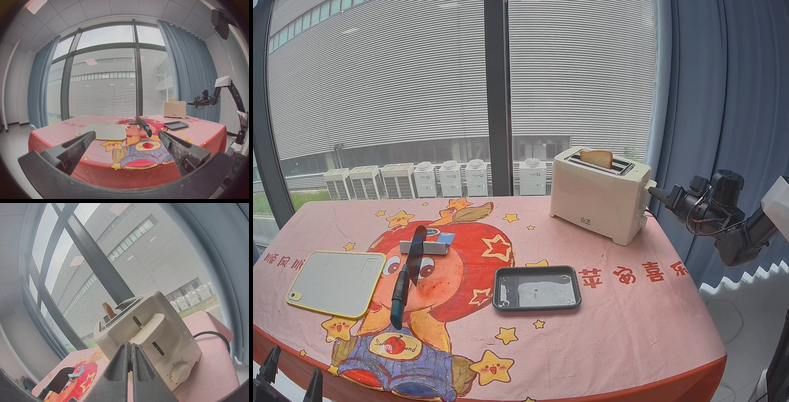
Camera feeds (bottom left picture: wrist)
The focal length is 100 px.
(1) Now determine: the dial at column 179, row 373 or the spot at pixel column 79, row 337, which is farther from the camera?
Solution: the spot at pixel column 79, row 337
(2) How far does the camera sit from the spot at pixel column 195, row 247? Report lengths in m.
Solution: ~0.268m
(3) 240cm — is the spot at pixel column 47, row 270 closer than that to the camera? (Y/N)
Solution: Y
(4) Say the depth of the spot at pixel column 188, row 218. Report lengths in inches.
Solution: ~8.7in
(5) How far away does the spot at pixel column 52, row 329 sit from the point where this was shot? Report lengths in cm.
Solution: ~187.7cm
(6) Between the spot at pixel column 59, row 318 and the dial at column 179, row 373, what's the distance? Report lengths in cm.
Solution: ~188.8cm
